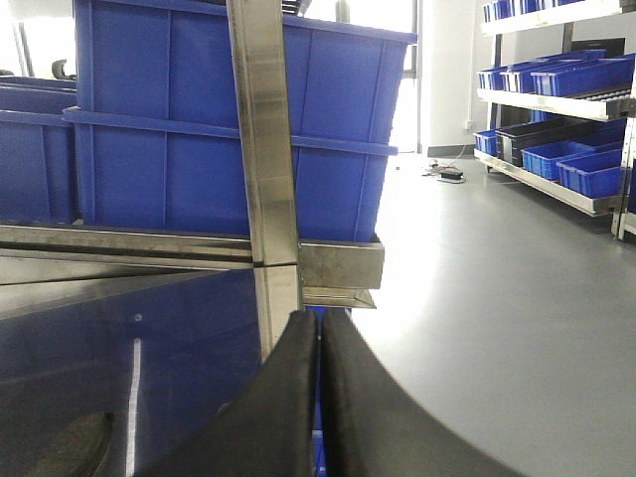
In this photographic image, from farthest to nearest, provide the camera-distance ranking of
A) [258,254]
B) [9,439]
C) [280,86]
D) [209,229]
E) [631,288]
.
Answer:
1. [631,288]
2. [209,229]
3. [258,254]
4. [280,86]
5. [9,439]

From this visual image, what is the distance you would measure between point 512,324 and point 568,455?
0.743 m

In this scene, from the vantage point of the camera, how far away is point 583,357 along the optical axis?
184.7 cm

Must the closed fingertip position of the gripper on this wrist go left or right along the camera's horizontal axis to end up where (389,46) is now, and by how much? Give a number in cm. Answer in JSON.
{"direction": "right", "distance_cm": 10.0}

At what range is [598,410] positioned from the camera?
5.138ft

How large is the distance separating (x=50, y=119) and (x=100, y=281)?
25.0cm

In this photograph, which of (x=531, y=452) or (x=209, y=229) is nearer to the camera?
(x=209, y=229)

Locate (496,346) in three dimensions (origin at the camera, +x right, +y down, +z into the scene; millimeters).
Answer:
(706, 484, 1951)

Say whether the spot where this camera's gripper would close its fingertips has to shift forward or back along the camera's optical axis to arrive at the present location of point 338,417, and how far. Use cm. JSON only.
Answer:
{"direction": "back", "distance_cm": 4.1}

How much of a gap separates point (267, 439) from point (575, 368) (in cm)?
201.8

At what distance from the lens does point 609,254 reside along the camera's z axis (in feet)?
8.889

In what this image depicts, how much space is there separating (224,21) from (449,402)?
1.441 m

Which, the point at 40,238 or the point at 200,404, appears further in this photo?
the point at 40,238

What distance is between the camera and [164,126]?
0.678 meters

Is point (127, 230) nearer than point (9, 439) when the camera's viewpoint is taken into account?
No

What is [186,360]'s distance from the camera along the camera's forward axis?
0.460 m

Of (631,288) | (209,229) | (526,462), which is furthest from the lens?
(631,288)

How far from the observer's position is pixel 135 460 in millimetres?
339

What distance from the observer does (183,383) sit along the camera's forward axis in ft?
1.403

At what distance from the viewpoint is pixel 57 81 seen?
3.344 ft

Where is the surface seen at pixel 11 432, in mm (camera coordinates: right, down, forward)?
(-230, 157, 371)

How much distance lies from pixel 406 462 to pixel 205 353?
1.440 ft

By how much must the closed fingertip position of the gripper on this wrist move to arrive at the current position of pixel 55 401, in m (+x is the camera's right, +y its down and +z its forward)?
(-0.214, 0.115, 0.283)

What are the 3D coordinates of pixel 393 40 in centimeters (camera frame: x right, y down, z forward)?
(10.5, -25.5, 68.4)

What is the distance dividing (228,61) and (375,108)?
217 mm

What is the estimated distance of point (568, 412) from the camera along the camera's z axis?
1.571 m

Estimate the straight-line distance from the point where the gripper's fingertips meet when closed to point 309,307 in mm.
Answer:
643
